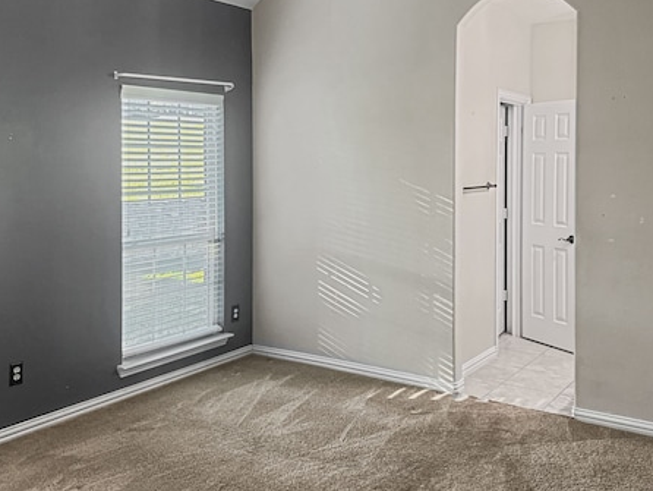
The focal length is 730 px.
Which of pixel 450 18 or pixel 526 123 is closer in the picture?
pixel 450 18

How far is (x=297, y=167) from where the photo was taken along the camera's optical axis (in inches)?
202

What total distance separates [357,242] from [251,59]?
5.14 feet

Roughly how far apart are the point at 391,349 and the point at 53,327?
2.02m

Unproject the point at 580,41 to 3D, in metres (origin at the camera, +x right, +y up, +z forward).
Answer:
(1.35, 1.09, 3.80)

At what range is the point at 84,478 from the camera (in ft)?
11.2

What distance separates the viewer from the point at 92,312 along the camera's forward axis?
4361 mm

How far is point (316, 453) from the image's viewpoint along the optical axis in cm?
364

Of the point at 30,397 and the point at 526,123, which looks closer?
the point at 30,397

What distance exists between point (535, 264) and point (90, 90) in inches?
138

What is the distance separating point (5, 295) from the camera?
3901 mm

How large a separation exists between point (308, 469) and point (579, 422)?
1.54 metres

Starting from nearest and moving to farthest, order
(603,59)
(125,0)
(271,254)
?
(603,59) < (125,0) < (271,254)

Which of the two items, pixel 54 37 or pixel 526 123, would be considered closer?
pixel 54 37

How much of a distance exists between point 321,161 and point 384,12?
1065 millimetres

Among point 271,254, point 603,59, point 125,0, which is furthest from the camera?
point 271,254

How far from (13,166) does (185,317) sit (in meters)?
1.53

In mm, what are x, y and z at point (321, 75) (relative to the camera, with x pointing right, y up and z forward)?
(-31, 1139, 4917)

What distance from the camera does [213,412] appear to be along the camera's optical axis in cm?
427

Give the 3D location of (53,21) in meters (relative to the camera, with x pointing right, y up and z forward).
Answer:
(-1.45, 1.20, 4.03)

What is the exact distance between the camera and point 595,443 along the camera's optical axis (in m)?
3.64

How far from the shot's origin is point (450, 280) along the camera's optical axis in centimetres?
448

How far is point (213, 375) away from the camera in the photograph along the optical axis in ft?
16.2
